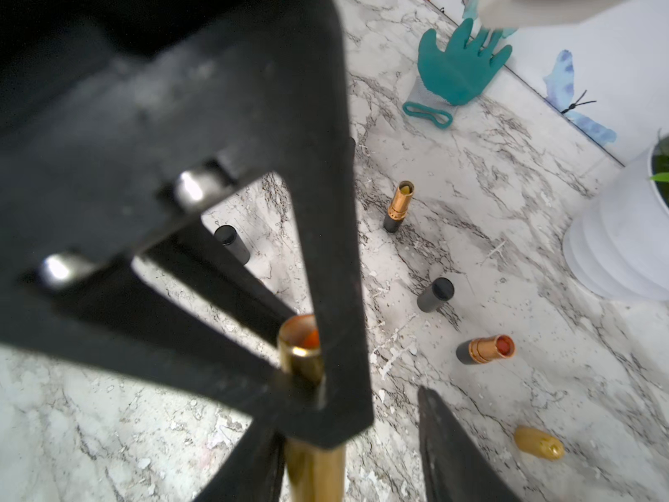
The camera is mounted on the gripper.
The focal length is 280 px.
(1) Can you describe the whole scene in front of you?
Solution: I see a white marble-patterned surface with several small black, gold and copper-coloured cylinders scattered on it. Black gripper parts fill much of the left side, with a gold tube between them. Towards the back there is a teal hand-shaped object, a white pot and a blue butterfly decoration on a white surface.
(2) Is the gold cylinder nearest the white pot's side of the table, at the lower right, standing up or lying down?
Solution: Lying down
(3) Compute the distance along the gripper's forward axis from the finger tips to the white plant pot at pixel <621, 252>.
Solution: 15.4 cm along the approach axis.
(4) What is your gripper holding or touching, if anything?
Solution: My gripper appears to be holding a shiny gold tube with an open top.
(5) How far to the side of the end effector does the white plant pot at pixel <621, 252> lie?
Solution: Roughly 23.3 cm to the right.
